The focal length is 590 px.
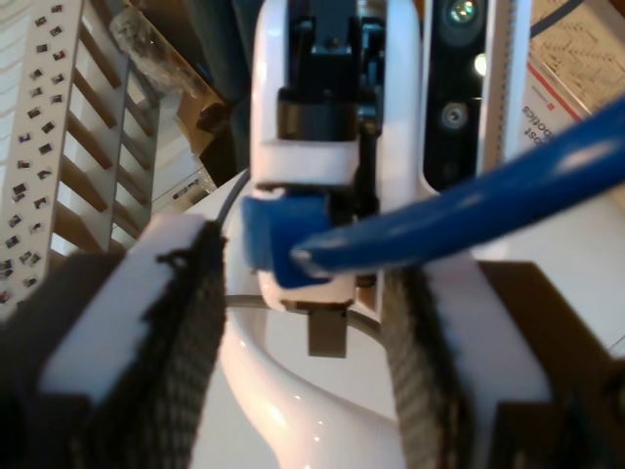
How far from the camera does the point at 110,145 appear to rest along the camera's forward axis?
2860 mm

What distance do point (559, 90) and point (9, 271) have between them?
204.8 cm

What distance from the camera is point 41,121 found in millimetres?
2480

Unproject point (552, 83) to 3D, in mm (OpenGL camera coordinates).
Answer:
(545, 349, -1405)

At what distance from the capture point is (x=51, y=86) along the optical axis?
2.509 meters

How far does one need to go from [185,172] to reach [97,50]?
0.788 meters

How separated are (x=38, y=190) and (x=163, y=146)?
91.2 centimetres

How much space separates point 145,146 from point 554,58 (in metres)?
2.291

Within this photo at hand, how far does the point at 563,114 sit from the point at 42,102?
2061 millimetres

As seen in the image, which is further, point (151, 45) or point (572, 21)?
point (151, 45)

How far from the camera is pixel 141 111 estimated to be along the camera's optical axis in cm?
307.9

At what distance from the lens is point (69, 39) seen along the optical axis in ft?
8.401

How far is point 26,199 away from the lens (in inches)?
94.44

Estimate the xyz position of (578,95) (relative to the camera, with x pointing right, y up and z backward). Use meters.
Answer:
(0.589, 0.312, -1.363)

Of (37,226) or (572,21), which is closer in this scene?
(572,21)

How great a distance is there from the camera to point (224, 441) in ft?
4.209

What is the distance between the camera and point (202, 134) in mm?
2869

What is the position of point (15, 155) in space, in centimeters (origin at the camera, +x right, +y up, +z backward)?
(-124.0, 31.2, -244.3)

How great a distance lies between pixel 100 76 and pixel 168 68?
470mm

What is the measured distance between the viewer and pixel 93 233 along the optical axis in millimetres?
2827
